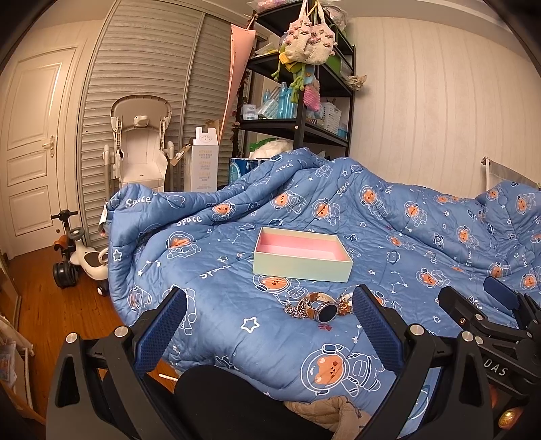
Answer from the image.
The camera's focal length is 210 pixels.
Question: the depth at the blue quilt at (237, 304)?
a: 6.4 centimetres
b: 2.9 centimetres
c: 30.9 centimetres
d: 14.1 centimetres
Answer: c: 30.9 centimetres

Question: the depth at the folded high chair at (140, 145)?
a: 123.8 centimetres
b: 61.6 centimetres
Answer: a: 123.8 centimetres

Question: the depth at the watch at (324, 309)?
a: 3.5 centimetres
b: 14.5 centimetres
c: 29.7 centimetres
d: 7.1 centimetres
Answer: c: 29.7 centimetres

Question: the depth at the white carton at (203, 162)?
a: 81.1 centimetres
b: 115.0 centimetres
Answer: a: 81.1 centimetres

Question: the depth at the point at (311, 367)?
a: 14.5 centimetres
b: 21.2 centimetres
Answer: b: 21.2 centimetres

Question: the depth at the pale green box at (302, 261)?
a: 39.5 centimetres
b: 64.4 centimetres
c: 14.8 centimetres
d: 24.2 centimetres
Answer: a: 39.5 centimetres

